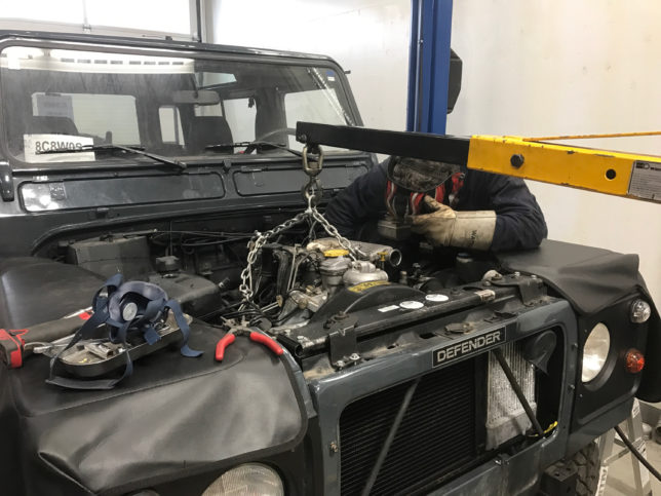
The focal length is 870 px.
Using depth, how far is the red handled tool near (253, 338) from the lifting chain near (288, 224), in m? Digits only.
0.85

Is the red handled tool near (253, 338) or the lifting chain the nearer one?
red handled tool

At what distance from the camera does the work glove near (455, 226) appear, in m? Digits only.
2.99

